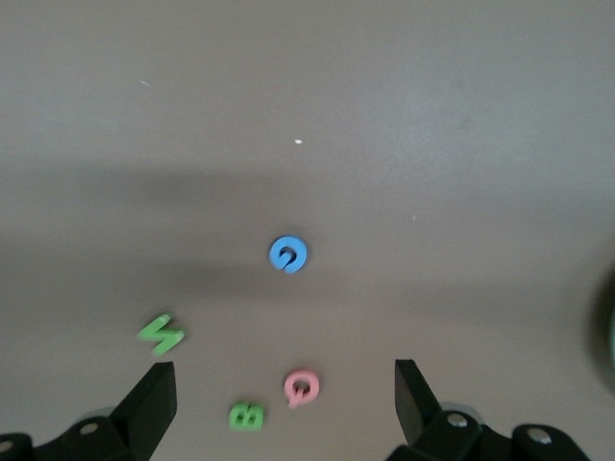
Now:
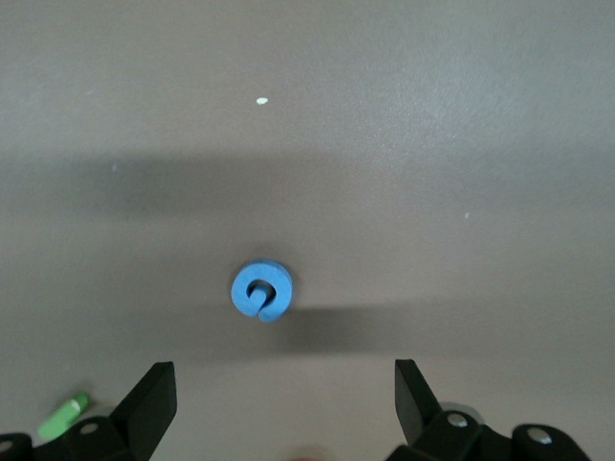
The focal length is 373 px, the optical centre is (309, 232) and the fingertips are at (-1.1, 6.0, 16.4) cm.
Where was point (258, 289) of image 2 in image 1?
[286, 253]
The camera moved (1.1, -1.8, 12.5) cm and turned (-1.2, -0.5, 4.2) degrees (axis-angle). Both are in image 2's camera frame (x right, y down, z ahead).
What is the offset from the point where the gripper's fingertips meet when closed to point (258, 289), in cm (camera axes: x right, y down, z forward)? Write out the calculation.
In image 1: (286, 253)
Lens distortion: small
Without the rotation = (286, 253) rotated by (1.2, 0.5, -4.2) degrees = (291, 247)
Parallax in y = 247 - 289 = -42 px
Pixels from centre = 247 - 232 = 15 px
Depth = (focal length × move down - pixels from centre × move ahead) / parallax = (373 × (-1.8) - 15 × 12.5) / (-42) = (-671.4 - 187.5) / (-42) = -858.9 / (-42) = 20.4 cm
Right of the camera = (x - centre x) × depth / focal length = (258 - 309) × 20.4 / 373 = -2.8 cm
Down from the camera = (y - centre y) × depth / focal length = (289 - 232) × 20.4 / 373 = 3.1 cm
Offset = (right, down, depth) - fingertips = (-2.8, 3.1, 20.4) - (-1.1, 6.0, 16.4) = (-1.7, -2.9, 4.0) cm
Between the fingers? no
